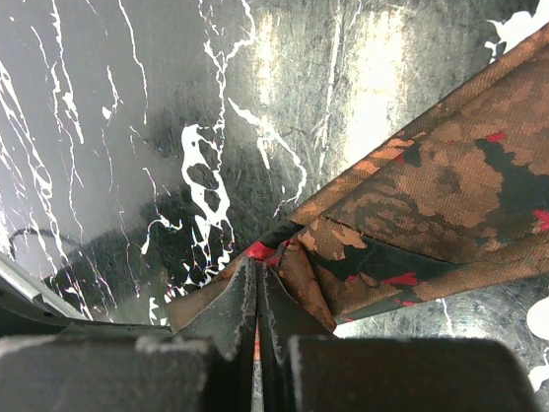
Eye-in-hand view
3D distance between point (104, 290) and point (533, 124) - 27 cm
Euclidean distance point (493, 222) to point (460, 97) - 3 cm
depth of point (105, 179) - 20 cm
